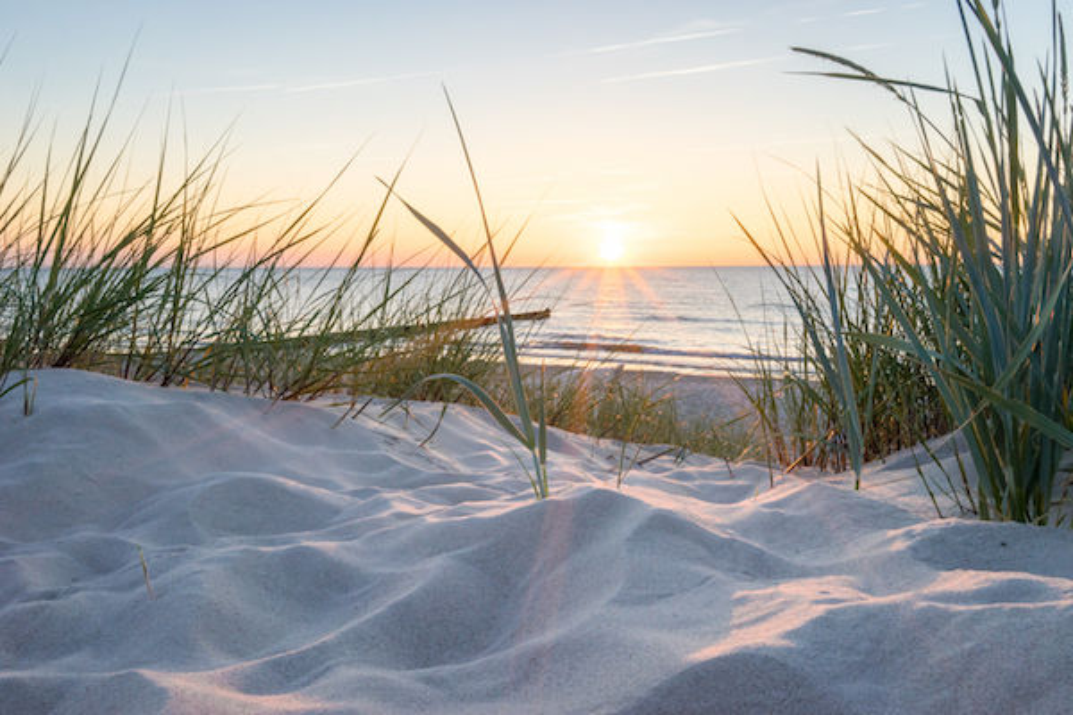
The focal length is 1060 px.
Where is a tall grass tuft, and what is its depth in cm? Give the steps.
Pixel: (506, 338)
Edge pixels: (446, 88), (539, 496)
Span in the image = sqrt((539 - 446)**2 + (496 - 88)**2) = 418 px
True span ~ 70.0 cm
Distance = focal length * true span / span in the image = 1060 * 70.0 / 418 = 177.5 cm
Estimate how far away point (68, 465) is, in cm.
186.3
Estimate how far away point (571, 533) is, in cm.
170.1
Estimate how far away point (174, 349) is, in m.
2.147
